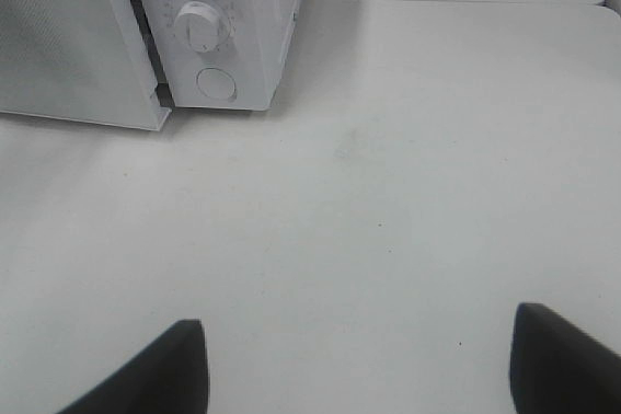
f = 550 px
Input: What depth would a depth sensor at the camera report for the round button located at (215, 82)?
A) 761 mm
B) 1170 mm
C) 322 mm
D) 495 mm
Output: D
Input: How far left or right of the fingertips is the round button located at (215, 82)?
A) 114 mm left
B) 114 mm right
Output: A
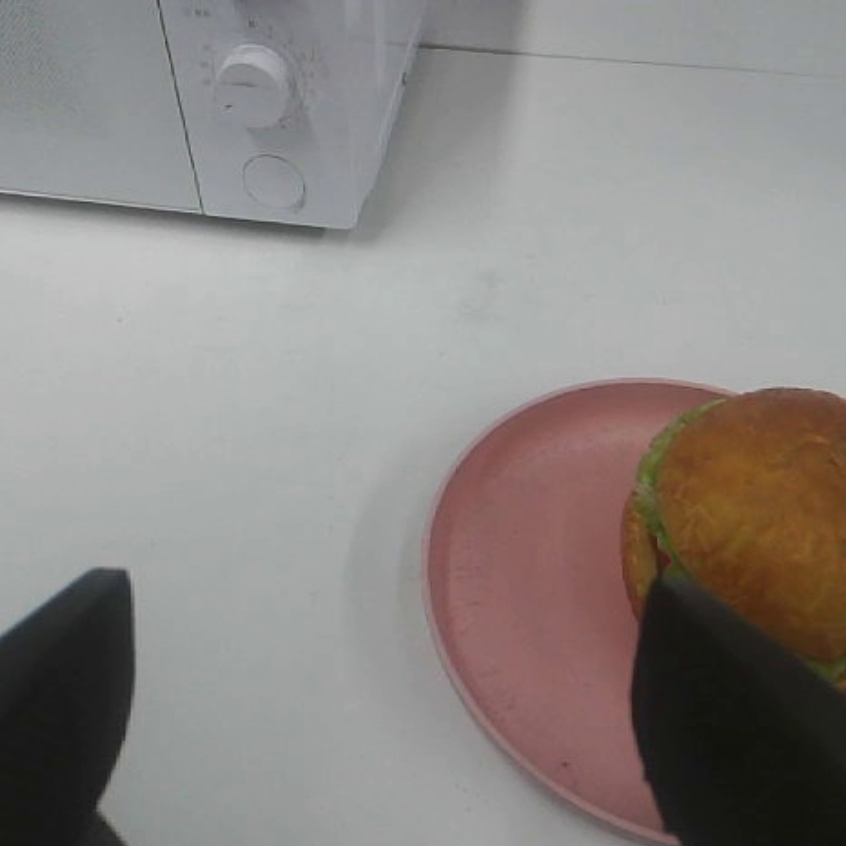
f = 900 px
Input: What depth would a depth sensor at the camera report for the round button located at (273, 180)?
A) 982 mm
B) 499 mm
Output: B
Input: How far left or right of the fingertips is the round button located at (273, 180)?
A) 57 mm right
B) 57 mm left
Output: B
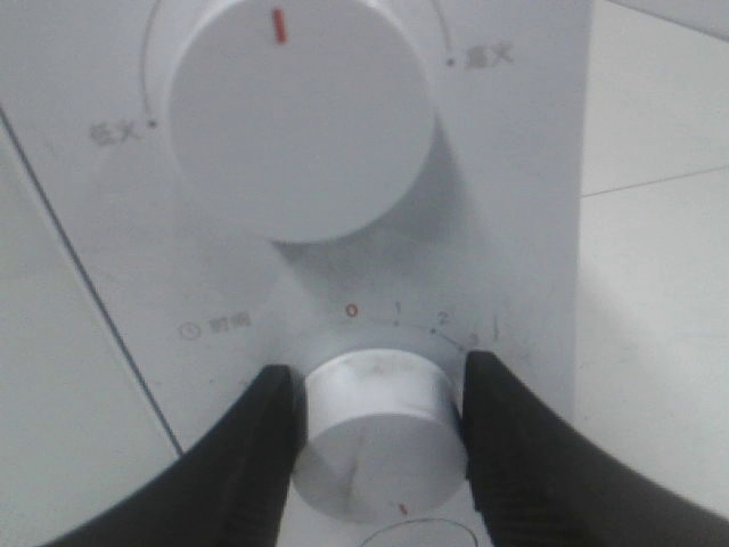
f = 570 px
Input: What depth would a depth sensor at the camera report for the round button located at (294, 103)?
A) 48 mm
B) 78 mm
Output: B
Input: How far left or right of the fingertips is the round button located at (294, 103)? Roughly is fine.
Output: 10 mm left
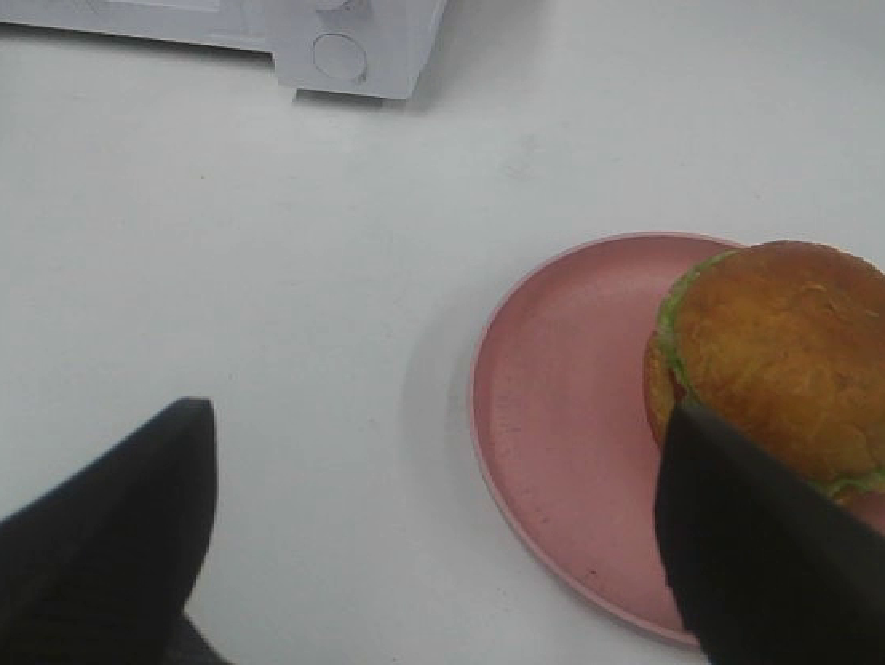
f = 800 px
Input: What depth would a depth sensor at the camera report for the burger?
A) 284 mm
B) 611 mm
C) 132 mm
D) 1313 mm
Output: A
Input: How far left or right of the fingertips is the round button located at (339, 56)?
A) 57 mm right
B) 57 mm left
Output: B
